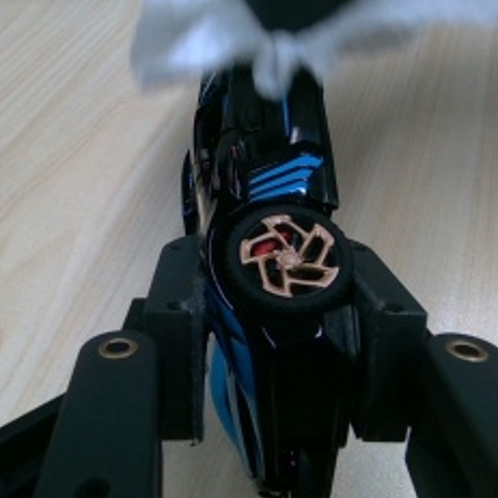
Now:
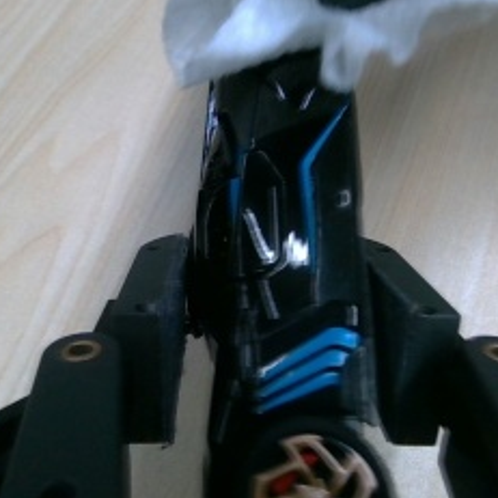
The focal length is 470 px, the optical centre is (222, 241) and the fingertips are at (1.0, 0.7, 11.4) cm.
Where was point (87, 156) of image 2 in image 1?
[39, 256]
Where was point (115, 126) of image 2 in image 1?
[70, 226]
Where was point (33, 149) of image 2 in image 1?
out of view
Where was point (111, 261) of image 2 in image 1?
[52, 367]
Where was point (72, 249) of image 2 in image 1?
[13, 353]
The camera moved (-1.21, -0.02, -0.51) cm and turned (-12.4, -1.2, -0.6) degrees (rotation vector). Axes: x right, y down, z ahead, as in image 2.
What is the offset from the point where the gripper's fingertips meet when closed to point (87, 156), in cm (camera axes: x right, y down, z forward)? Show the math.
In image 1: (39, 256)
Lens distortion: small
With the camera's turn undone = (39, 256) rotated by (12.4, 1.2, 0.6) degrees = (48, 152)
Parallax in x = 48 - 87 = -39 px
Pixels from centre = 48 - 222 = -174 px
Depth = (focal length * move right - pixels from centre * move ahead) / parallax = (470 * (-1.21) - (-174) * (-0.51)) / (-39) = (-568.7 - 88.74) / (-39) = -657.44 / (-39) = 16.9 cm
Right of the camera = (x - centre x) * depth / focal length = (87 - 222) * 16.9 / 470 = -4.9 cm
Down from the camera = (y - centre y) * depth / focal length = (156 - 241) * 16.9 / 470 = -3.1 cm
From the fingertips = (right, down, depth) - fingertips = (-4.9, -3.1, 16.9) - (1.0, 0.7, 11.4) = (-5.9, -3.8, 5.5) cm
Between the fingers? no
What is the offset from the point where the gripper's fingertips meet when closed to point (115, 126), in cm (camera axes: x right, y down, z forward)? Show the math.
In image 1: (70, 226)
Lens distortion: small
With the camera's turn undone = (70, 226) rotated by (12.4, 1.2, 0.6) degrees = (77, 121)
Parallax in x = 77 - 115 = -38 px
Pixels from centre = 77 - 222 = -145 px
Depth = (focal length * move right - pixels from centre * move ahead) / parallax = (470 * (-1.21) - (-145) * (-0.51)) / (-38) = (-568.7 - 73.95) / (-38) = -642.65 / (-38) = 16.9 cm
Right of the camera = (x - centre x) * depth / focal length = (115 - 222) * 16.9 / 470 = -3.8 cm
Down from the camera = (y - centre y) * depth / focal length = (126 - 241) * 16.9 / 470 = -4.1 cm
From the fingertips = (right, down, depth) - fingertips = (-3.8, -4.1, 16.9) - (1.0, 0.7, 11.4) = (-4.8, -4.8, 5.5) cm
Between the fingers? no
